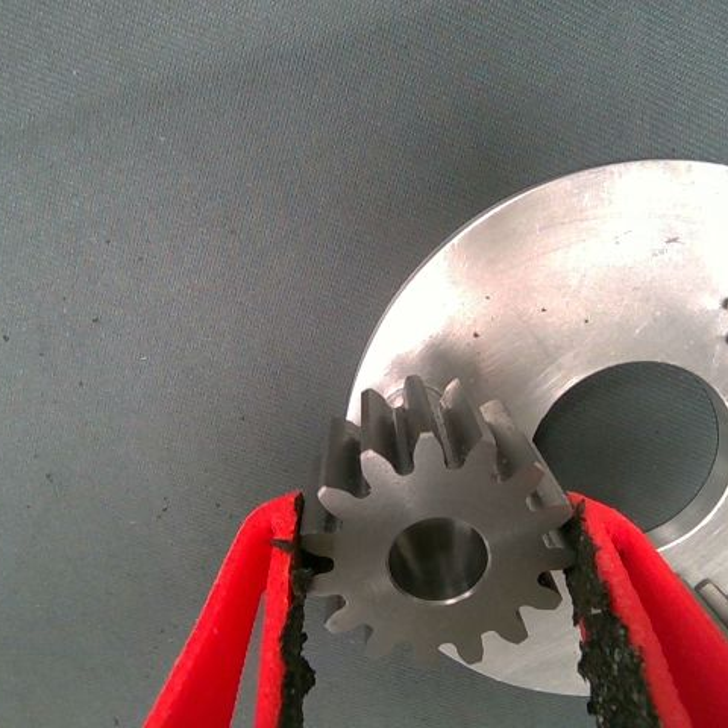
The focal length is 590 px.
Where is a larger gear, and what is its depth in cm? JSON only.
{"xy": [446, 501], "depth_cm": 8.4}
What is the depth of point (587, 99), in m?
0.129
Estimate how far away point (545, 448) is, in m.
0.149
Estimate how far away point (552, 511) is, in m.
0.085
